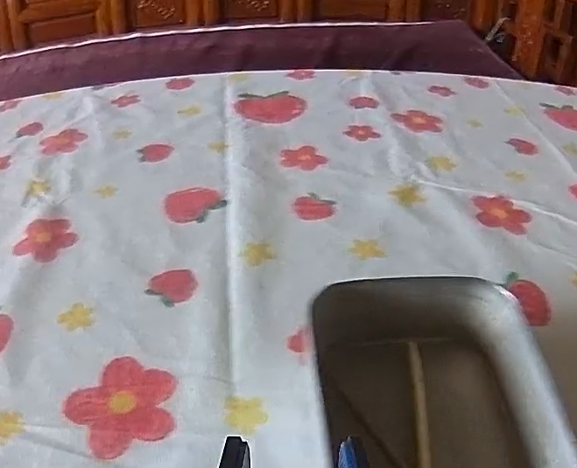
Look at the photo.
The white cloth at (123, 266) lies at a distance from the point at (413, 22) of about 110 cm.
The straight-line distance between the long grey tray at (508, 390) and the point at (506, 300) is 5 cm.
In this image, the depth of the point at (566, 345) is roughly 33 cm.
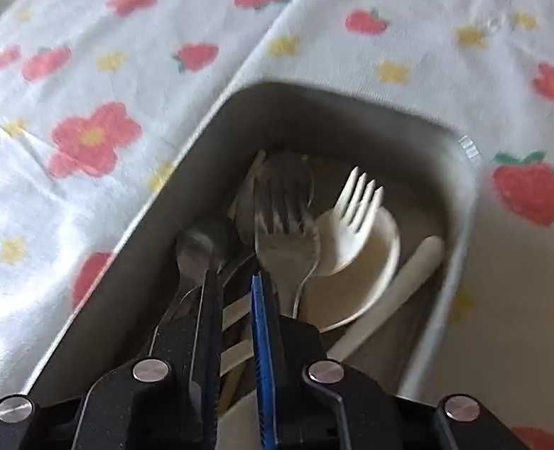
The grey metal tray at (338, 93) lies at a distance from the white plastic fork at (356, 203) of about 5 cm.
The straight-line distance between the metal fork at (285, 210) and the point at (488, 404) is 13 cm.
In this image, the depth of the metal spoon at (207, 247) is roughly 21 cm.
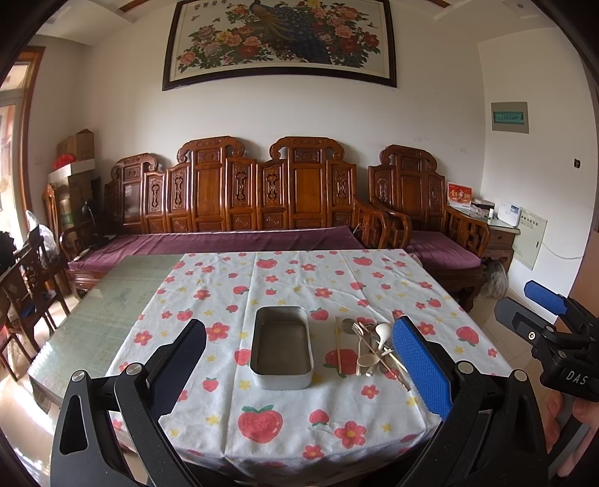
The cloth-covered desk at (300, 431) lies at a distance from the point at (382, 81) of about 198 cm.
The straight-line distance between the point at (319, 148) and the point at (272, 150) is 33 cm.
In this image, the depth of the cloth-covered desk at (300, 431) is roughly 31 cm.
